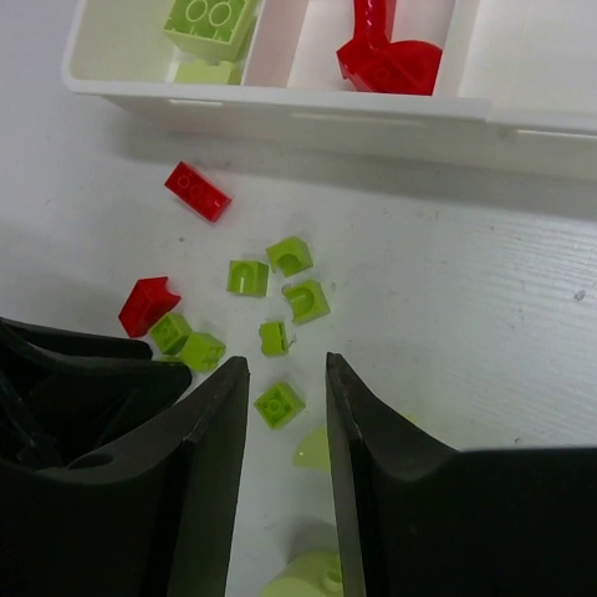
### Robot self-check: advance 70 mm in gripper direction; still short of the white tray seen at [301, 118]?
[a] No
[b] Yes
b

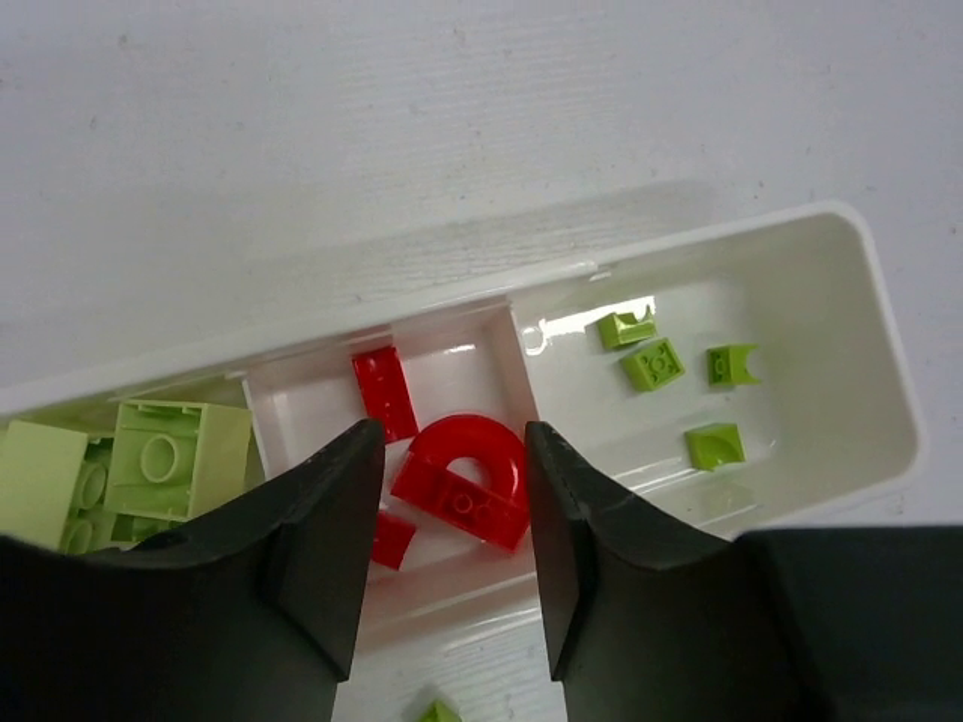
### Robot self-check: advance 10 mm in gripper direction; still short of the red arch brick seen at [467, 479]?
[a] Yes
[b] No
a

